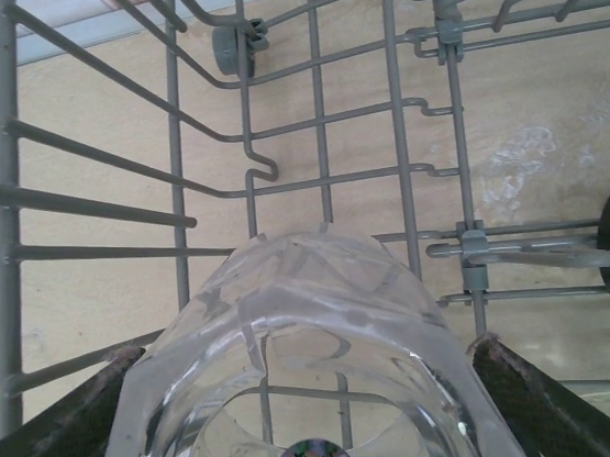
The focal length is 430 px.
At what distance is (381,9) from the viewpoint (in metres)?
0.247

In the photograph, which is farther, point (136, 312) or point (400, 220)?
point (136, 312)

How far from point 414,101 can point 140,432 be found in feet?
0.706

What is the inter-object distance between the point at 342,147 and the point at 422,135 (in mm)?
45

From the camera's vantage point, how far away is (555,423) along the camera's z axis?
7.2 cm

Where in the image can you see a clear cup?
[319, 320]

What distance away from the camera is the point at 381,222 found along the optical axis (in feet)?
0.780

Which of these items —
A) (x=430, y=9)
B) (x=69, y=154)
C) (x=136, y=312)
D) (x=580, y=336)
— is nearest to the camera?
(x=580, y=336)

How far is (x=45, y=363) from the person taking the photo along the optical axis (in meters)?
0.283

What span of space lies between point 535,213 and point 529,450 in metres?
0.171

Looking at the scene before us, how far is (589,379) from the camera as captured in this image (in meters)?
0.210

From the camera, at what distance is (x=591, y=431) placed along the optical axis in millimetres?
66

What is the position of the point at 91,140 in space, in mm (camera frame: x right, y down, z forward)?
(-145, -60, 287)

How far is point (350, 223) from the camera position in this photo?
0.241 meters

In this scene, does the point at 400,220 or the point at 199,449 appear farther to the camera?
the point at 400,220

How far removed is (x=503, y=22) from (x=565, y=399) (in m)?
0.215

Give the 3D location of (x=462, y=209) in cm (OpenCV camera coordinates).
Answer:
(8.4, -1.0, 23.0)

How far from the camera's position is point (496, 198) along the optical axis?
0.742 ft
